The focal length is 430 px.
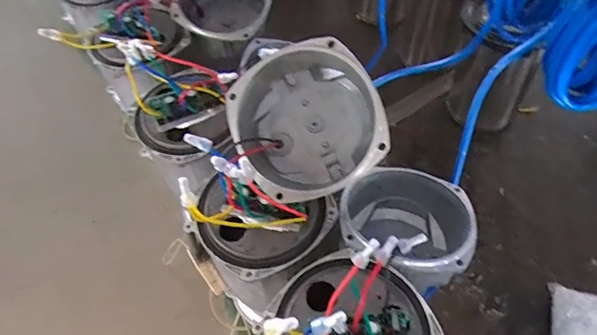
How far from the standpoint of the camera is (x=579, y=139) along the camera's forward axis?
2.418 ft

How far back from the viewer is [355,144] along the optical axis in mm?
431

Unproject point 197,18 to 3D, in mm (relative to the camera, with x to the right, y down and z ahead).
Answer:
(-151, -223, 636)

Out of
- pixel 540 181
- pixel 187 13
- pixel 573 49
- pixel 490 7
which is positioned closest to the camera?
pixel 573 49

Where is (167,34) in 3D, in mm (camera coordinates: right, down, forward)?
(-185, -188, 601)

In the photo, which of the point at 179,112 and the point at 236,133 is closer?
the point at 236,133

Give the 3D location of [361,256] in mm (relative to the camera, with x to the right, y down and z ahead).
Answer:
(47, 67, 319)

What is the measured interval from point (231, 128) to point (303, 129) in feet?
0.297

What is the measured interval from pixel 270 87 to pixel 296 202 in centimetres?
12.5

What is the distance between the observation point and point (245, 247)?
40.0cm

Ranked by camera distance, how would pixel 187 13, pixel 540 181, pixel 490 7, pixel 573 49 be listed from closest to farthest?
pixel 573 49
pixel 490 7
pixel 187 13
pixel 540 181

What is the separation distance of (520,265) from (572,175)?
203 mm

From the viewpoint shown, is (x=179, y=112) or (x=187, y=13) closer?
(x=179, y=112)

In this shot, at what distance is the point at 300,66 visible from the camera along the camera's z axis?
43.8 centimetres

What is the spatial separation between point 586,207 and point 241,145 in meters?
0.589

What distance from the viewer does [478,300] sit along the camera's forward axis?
593mm

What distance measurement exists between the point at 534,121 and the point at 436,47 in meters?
0.222

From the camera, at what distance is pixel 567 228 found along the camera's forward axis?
2.139 ft

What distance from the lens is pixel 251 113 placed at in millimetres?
417

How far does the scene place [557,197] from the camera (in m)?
0.684

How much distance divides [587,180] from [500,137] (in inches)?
5.86

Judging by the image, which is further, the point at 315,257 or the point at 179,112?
the point at 179,112

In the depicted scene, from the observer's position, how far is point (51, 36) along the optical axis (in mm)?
528
